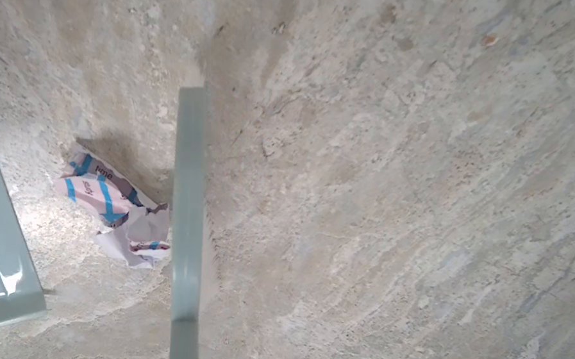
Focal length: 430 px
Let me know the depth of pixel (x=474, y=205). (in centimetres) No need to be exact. 24 centimetres
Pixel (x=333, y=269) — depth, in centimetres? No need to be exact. 23 centimetres
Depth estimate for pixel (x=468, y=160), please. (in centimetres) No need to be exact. 23 centimetres
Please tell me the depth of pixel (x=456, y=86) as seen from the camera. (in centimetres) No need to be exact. 21 centimetres
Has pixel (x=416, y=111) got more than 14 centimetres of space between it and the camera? yep
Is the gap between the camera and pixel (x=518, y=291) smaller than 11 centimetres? nope
